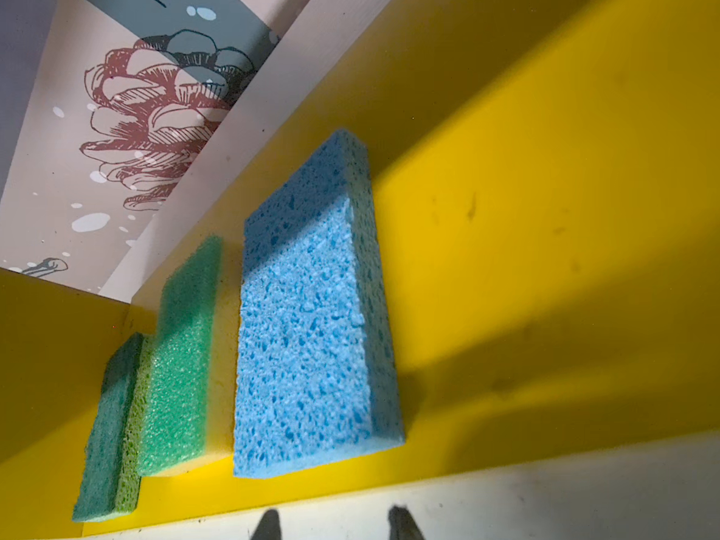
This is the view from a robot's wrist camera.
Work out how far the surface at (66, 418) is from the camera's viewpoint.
Approximately 0.317 metres
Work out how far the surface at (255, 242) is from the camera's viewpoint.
Approximately 0.195 metres
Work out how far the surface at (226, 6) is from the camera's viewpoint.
Approximately 0.362 metres
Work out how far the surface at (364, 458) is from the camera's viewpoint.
Approximately 0.133 metres
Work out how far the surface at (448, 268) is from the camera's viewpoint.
Approximately 0.131 metres
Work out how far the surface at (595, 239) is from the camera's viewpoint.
Approximately 0.103 metres
